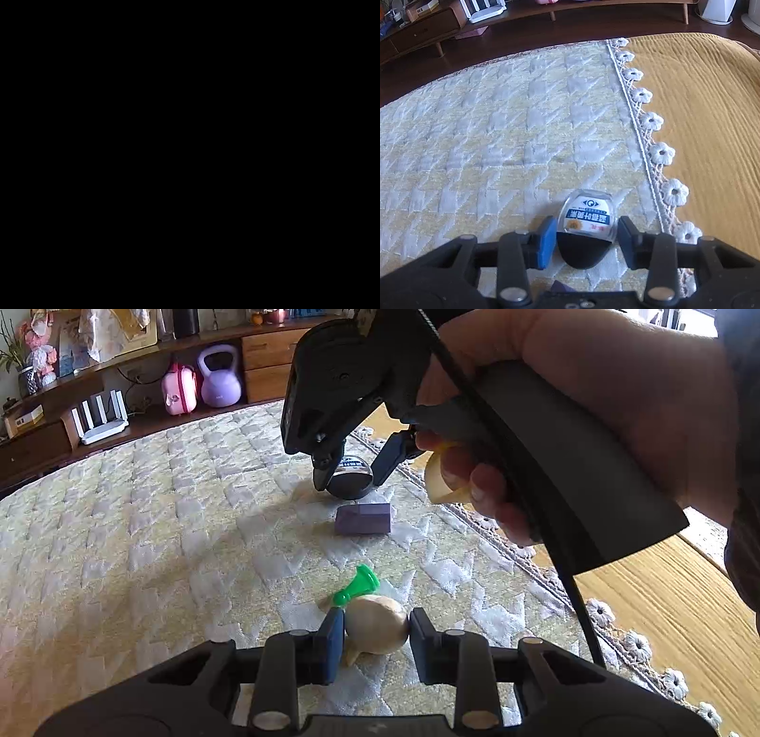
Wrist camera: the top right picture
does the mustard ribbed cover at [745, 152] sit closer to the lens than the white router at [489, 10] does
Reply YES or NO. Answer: YES.
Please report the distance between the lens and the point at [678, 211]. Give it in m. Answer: 0.161 m, roughly.
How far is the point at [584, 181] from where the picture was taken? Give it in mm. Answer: Approximately 190 mm.
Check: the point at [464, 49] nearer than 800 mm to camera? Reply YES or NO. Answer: NO.
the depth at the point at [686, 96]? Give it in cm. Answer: Its depth is about 22.0 cm.
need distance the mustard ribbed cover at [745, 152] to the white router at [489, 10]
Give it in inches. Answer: approx 62.1 in
